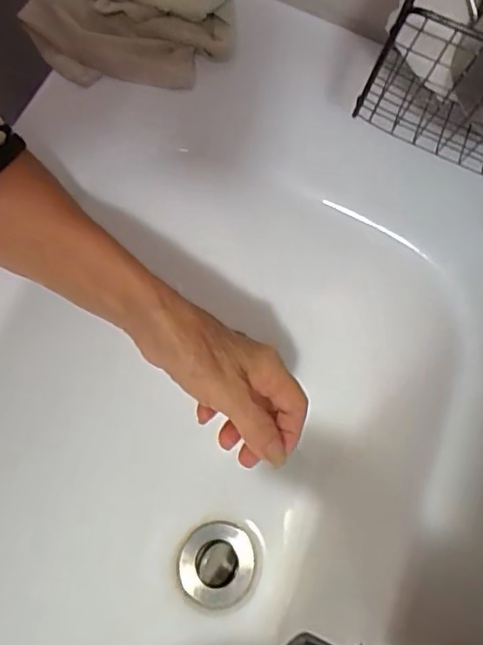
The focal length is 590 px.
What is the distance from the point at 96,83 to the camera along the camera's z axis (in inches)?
16.20

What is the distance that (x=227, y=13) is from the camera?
1.347 ft

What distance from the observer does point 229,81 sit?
42.0 cm

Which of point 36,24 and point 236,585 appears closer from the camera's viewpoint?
point 36,24

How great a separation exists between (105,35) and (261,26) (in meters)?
0.12

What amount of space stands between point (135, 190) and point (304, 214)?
0.13m

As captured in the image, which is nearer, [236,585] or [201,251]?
[201,251]

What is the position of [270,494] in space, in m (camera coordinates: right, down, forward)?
(0.023, 0.137, 0.510)

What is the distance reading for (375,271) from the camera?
17.02 inches

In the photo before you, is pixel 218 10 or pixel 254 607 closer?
pixel 218 10

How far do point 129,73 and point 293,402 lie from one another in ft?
0.86

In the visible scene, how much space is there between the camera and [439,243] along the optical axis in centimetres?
41.3

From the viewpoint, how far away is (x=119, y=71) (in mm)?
413

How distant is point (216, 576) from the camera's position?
504 millimetres

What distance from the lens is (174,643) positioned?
481 mm

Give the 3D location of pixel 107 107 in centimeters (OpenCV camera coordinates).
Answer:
(-9.8, -15.6, 41.4)

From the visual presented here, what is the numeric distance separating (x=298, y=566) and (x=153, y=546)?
11.6 cm

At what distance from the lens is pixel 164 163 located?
423mm

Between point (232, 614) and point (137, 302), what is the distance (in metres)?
0.28

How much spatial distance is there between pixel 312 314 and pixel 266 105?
6.38 inches

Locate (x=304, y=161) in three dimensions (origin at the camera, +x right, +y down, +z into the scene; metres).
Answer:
(0.046, -0.117, 0.419)
